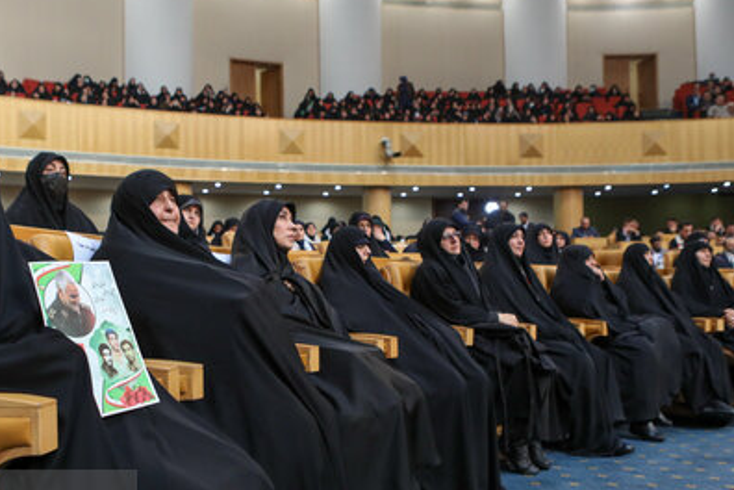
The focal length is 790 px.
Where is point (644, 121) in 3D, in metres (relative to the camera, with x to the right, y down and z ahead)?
(5.15, -2.28, 15.54)

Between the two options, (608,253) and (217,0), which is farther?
(217,0)

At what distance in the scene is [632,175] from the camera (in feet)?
50.5

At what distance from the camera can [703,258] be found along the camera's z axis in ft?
19.5

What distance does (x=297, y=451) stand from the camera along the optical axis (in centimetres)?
212

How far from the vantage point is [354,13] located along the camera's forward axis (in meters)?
16.6

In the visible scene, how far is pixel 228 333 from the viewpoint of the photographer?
2.12 meters

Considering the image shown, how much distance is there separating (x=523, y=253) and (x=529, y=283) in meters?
0.18

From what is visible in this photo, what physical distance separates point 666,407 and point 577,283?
1.06 metres

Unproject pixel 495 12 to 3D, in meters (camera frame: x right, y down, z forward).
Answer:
(2.87, -5.22, 18.60)

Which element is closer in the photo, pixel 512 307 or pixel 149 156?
pixel 512 307

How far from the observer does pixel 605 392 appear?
446 centimetres

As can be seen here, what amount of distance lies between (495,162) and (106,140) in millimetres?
7168

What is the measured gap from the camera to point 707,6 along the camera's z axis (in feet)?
58.4

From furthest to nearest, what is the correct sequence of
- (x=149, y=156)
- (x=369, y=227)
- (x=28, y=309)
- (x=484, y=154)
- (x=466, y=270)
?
1. (x=484, y=154)
2. (x=149, y=156)
3. (x=369, y=227)
4. (x=466, y=270)
5. (x=28, y=309)

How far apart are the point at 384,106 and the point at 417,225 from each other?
3.27 meters

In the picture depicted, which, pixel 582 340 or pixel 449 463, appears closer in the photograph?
pixel 449 463

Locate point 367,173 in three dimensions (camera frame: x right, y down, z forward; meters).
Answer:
(0.00, -1.31, 14.86)

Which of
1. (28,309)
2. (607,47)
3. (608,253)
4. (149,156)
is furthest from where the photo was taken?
(607,47)

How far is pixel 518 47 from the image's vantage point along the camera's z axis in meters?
17.6

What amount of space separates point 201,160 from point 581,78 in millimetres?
9727

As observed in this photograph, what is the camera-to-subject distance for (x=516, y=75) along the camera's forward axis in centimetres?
1771

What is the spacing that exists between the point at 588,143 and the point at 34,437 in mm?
15227
